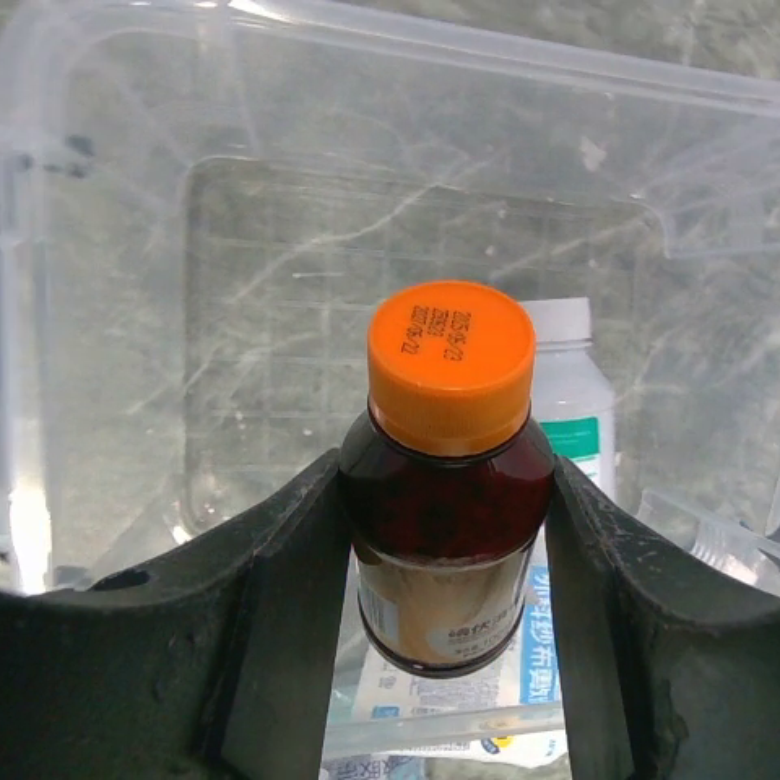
Could you tell me how far apart the orange cap located at (450,342) and the white bottle located at (572,397) really are? Roughly is fine.
About 13 centimeters.
Ignore everything else; how wide is the orange cap? Roughly is fine.
About 3 centimeters.
The white bottle and the orange cap: which is further from the camera?
The white bottle.
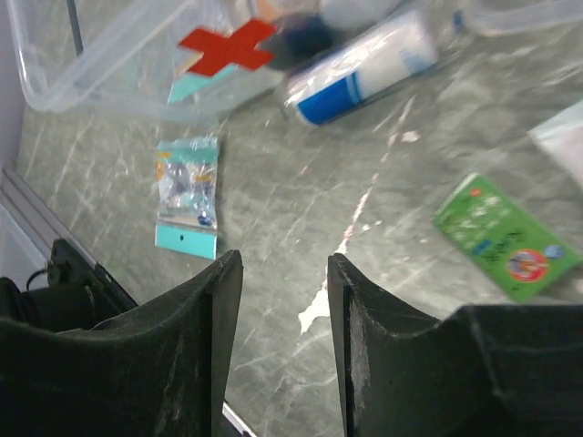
Could you tell me how far apart the green packet located at (523,257) and the blue label located at (337,99) really are? Roughly is fine.
About 12 centimeters.
Ignore everything else; how wide is the green packet? Roughly is fine.
About 3 centimeters.
The green packet and the blue label located at (337,99): which is further from the camera?
The blue label.
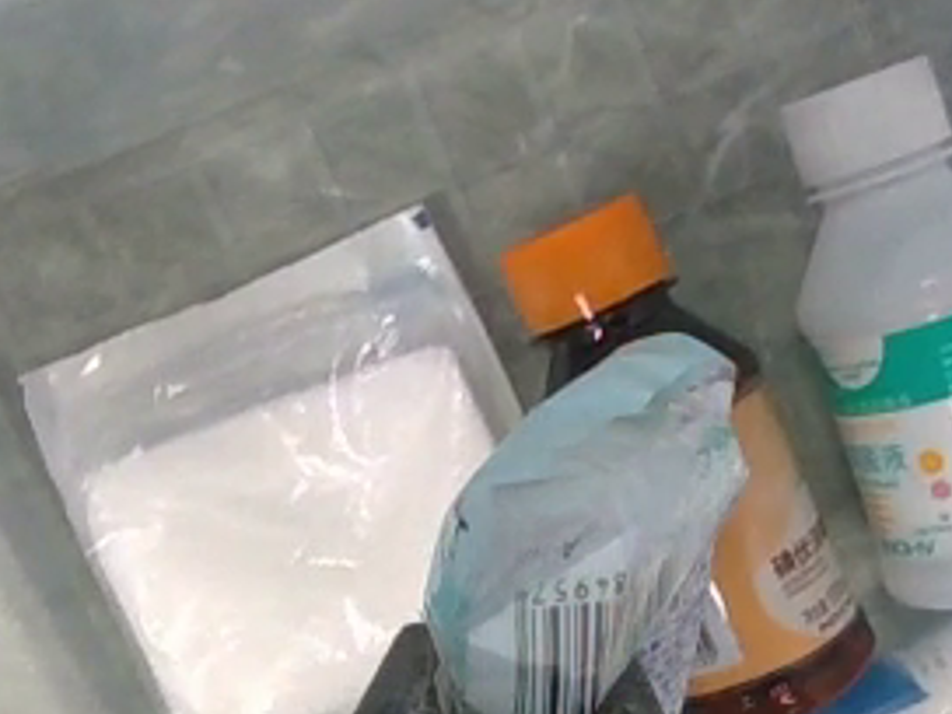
Could you tell me how far apart the brown bottle located at (789,638) and the white bottle located at (922,295) really are? Roughly is fine.
About 7 centimeters.
